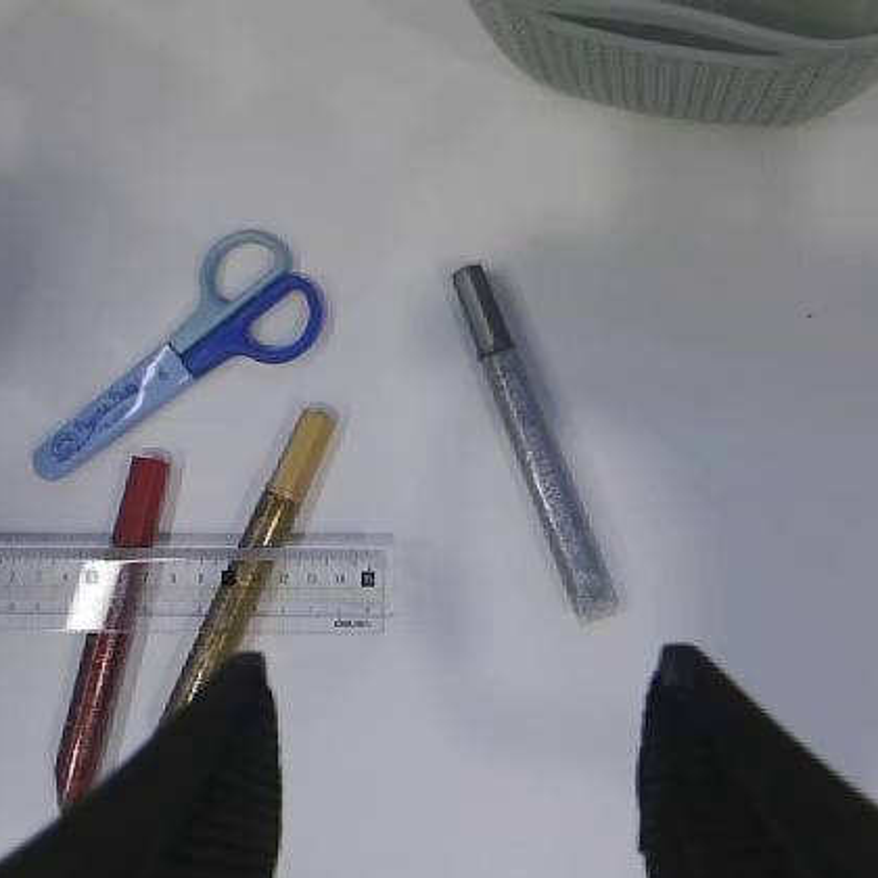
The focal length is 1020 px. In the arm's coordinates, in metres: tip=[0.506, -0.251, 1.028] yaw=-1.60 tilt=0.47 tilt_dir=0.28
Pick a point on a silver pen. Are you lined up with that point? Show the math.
Silver pen: at (578, 559)
Where the gripper would land: (544, 545)
Error right in the picture ~ 0.011 m
Error up in the picture ~ -0.005 m
Picture right, in the arm's axes = (cos(yaw), sin(yaw)) = (cos(-1.60), sin(-1.60)) = (-0.029, -1.000)
Picture up, in the arm's axes = (-sin(yaw), cos(yaw)) = (1.000, -0.029)
Move = error right * picture right + error up * picture up = 0.011 * (-0.029, -1.000) + (-0.005) * (1.000, -0.029) = (-0.005, -0.011) m
Goal = tip + move = (0.506, -0.251) + (-0.005, -0.011) = (0.501, -0.262) m
Distance to move = sqrt((-0.005)**2 + (-0.011)**2) = 0.012 m
Lined up (within 0.02 m)? 0.012 < 0.02, so yes
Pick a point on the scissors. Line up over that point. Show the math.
Scissors: at (216, 333)
Where the gripper would land: (544, 545)
Error right in the picture ~ -0.120 m
Error up in the picture ~ 0.077 m
Picture right, in the arm's axes = (cos(yaw), sin(yaw)) = (cos(-1.60), sin(-1.60)) = (-0.029, -1.000)
Picture up, in the arm's axes = (-sin(yaw), cos(yaw)) = (1.000, -0.029)
Move = error right * picture right + error up * picture up = -0.120 * (-0.029, -1.000) + 0.077 * (1.000, -0.029) = (0.080, 0.118) m
Goal = tip + move = (0.506, -0.251) + (0.080, 0.118) = (0.586, -0.133) m
Distance to move = sqrt(0.080**2 + 0.118**2) = 0.143 m
Lined up before moving (within 0.02 m)? 0.143 >= 0.02, so no
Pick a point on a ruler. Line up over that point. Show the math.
Ruler: at (7, 580)
Where the gripper would land: (544, 545)
Error right in the picture ~ -0.198 m
Error up in the picture ~ -0.014 m
Picture right, in the arm's axes = (cos(yaw), sin(yaw)) = (cos(-1.60), sin(-1.60)) = (-0.029, -1.000)
Picture up, in the arm's axes = (-sin(yaw), cos(yaw)) = (1.000, -0.029)
Move = error right * picture right + error up * picture up = -0.198 * (-0.029, -1.000) + (-0.014) * (1.000, -0.029) = (-0.008, 0.198) m
Goal = tip + move = (0.506, -0.251) + (-0.008, 0.198) = (0.498, -0.053) m
Distance to move = sqrt((-0.008)**2 + 0.198**2) = 0.198 m
Lined up before moving (within 0.02 m)? 0.198 >= 0.02, so no
